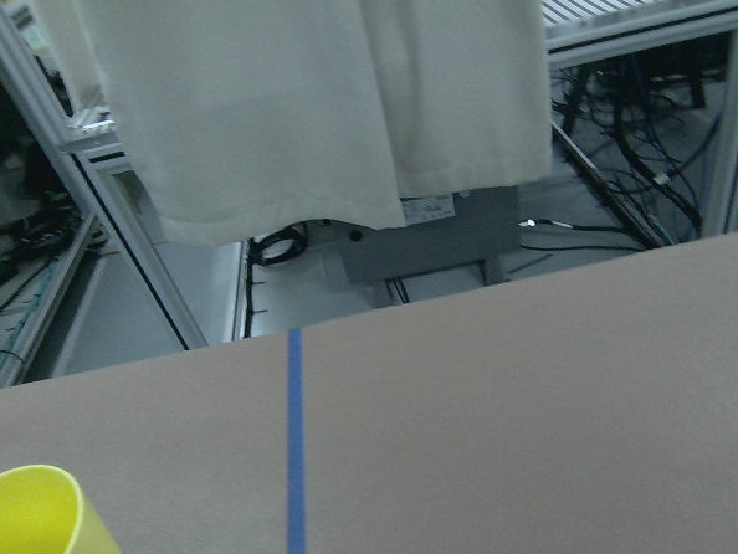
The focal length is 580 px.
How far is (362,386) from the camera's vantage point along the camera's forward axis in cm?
38.9

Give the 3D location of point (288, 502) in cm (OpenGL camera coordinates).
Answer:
(-4.6, -13.0, -33.3)

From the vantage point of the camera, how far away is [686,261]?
41.1 centimetres

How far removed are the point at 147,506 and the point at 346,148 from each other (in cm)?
68.6

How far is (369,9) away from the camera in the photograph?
2.791ft

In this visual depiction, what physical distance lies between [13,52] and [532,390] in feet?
2.87

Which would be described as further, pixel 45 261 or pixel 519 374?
pixel 45 261

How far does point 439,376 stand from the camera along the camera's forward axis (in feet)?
1.24

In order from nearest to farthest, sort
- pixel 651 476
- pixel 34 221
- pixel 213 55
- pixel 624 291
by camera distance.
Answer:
pixel 651 476 → pixel 624 291 → pixel 213 55 → pixel 34 221

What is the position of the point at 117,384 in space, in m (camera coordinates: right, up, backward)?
(-0.193, -0.083, -0.443)

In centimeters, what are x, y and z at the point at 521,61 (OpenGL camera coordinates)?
(23.2, 32.9, -88.1)

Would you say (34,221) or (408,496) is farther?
(34,221)

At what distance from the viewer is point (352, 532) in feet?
1.01

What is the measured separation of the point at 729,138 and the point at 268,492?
41.27 inches

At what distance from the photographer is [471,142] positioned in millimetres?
967

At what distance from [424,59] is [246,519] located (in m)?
0.74

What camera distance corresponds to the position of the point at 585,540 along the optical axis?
277mm

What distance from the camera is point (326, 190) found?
100.1 cm

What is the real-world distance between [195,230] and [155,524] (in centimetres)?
72.8

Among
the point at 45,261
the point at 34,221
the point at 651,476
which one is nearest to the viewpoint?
the point at 651,476

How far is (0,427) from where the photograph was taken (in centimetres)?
43.4

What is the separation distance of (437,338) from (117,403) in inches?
9.48

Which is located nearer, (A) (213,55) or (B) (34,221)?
(A) (213,55)
